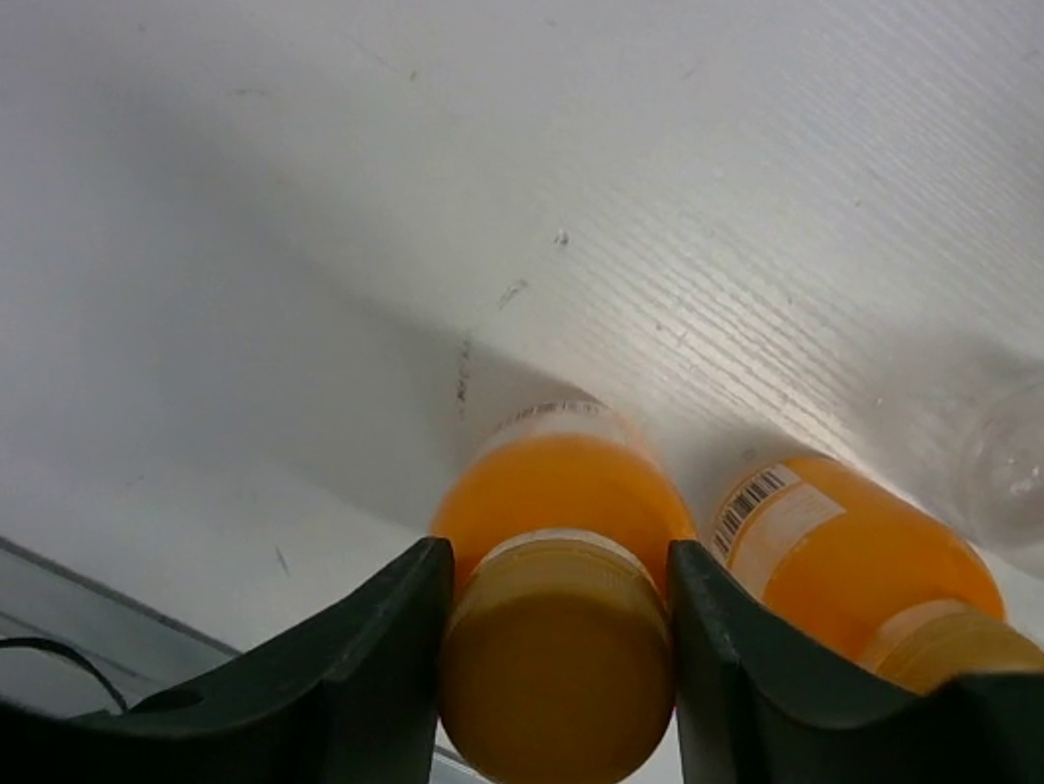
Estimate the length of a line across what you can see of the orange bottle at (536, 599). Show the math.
Physical size ≈ 3.4 cm
Opposite edges: (456, 602), (665, 595)
Size in pixels = √((665 - 456)² + (602 - 595)²) = 209 px
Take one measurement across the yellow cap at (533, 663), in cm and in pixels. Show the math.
Physical size ≈ 3.5 cm
Opposite edges: (442, 663), (672, 663)
Size in pixels = 672 - 442 = 230 px
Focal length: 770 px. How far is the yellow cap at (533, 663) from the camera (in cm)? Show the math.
Distance = focal length · physical size / size in pixels = 770 · 3.5 / 230 = 11.7 cm
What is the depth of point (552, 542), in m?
0.127
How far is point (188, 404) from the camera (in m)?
0.231
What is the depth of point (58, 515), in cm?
23.5
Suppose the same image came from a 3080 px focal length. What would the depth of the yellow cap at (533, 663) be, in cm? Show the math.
Distance = focal length · physical size / size in pixels = 3080 · 3.5 / 230 = 46.9 cm
